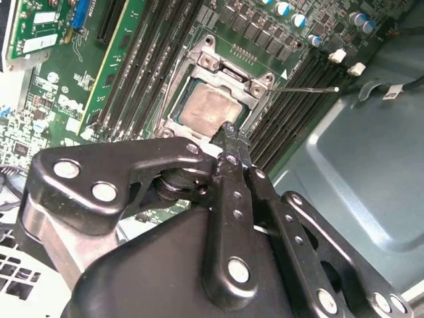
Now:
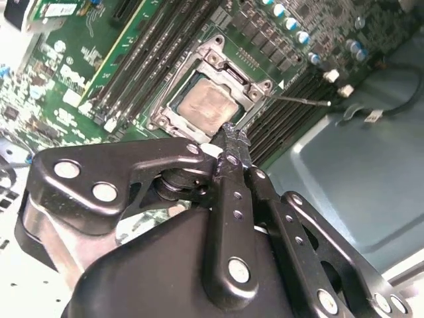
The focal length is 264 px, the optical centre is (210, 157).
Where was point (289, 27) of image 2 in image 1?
[281, 12]
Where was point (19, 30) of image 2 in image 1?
[1, 71]
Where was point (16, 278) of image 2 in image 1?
[50, 310]
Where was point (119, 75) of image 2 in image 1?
[115, 95]
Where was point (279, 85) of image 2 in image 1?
[282, 75]
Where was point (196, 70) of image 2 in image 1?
[191, 76]
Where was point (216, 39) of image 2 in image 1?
[207, 40]
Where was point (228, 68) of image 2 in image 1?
[224, 68]
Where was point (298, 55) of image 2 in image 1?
[297, 41]
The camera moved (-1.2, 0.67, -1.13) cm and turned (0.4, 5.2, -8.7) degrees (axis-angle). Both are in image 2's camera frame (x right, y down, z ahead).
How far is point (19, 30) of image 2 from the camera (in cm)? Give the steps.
In image 1: (1, 71)
Lens distortion: small
With the camera's turn undone = (1, 71) rotated by (-0.4, -5.2, 8.7) degrees = (-23, 32)
Shift in x = -23 - 19 = -42 px
Pixels from centre = -23 - 210 = -233 px
Depth = (focal length · move right - pixels from centre · move ahead) / shift = (264 · (-1.2) - (-233) · (-1.13)) / (-42) = (-316.8 - 263.29) / (-42) = -580.09 / (-42) = 13.8 cm
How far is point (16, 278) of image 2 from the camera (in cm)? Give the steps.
In image 1: (50, 310)
Lens distortion: small
With the camera's turn undone = (50, 310) rotated by (-0.4, -5.2, 8.7) degrees = (-9, 293)
Shift in x = -9 - 16 = -25 px
Pixels from centre = -9 - 210 = -219 px
Depth = (focal length · move right - pixels from centre · move ahead) / shift = (264 · (-1.2) - (-219) · (-1.13)) / (-25) = (-316.8 - 247.47) / (-25) = -564.27 / (-25) = 22.6 cm
